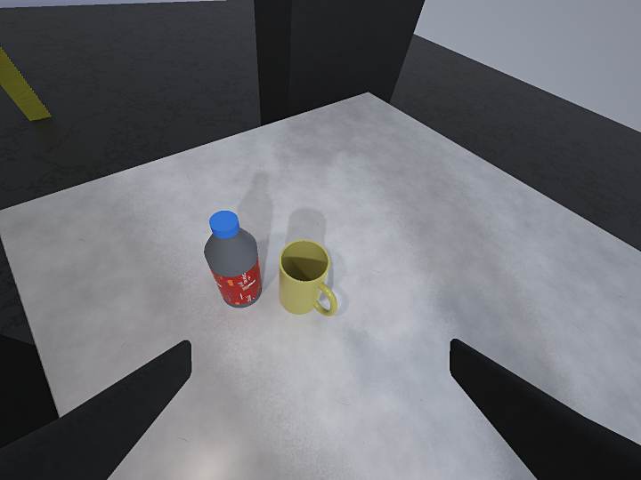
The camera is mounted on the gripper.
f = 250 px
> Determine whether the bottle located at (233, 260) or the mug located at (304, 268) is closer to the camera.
The bottle
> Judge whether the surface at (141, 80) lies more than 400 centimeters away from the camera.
No
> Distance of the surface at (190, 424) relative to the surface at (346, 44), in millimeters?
1339 millimeters
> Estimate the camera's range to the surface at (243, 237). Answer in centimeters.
29.9 centimeters
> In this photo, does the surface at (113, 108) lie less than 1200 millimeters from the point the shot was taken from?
No
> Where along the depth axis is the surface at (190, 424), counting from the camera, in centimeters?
30.6 centimeters
